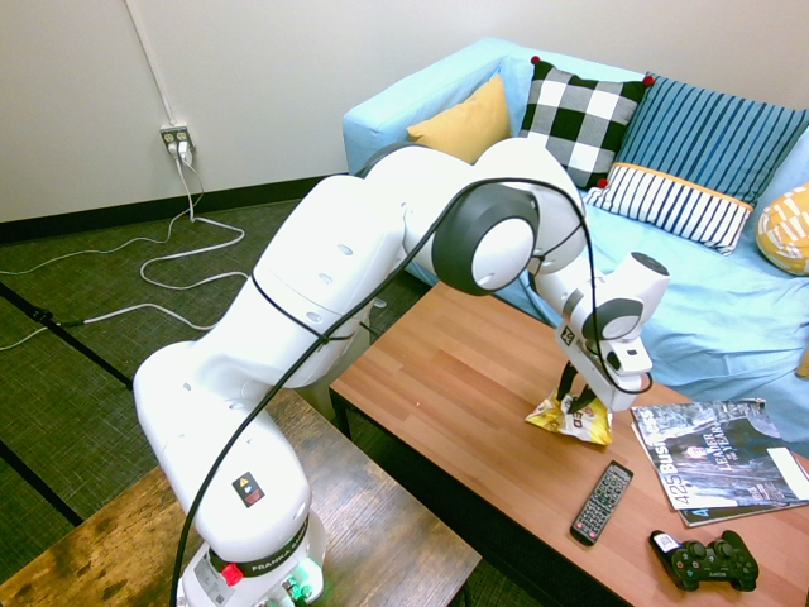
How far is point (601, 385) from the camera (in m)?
0.869
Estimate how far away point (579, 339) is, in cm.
92.5
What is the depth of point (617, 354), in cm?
81.5
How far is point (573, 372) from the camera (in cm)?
95.1
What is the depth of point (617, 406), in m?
0.837
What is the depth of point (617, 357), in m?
0.813
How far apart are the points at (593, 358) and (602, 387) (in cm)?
5.4
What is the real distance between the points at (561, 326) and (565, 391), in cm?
13.0
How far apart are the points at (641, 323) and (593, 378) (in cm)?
13.8
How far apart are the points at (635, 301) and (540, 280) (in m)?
0.144
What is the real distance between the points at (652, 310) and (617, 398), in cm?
15.8
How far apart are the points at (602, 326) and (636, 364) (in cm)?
13.0
